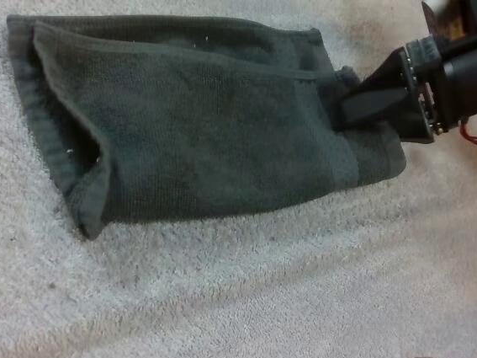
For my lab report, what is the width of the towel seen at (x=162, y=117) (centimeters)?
15.3 centimeters

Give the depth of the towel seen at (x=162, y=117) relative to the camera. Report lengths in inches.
13.7 inches

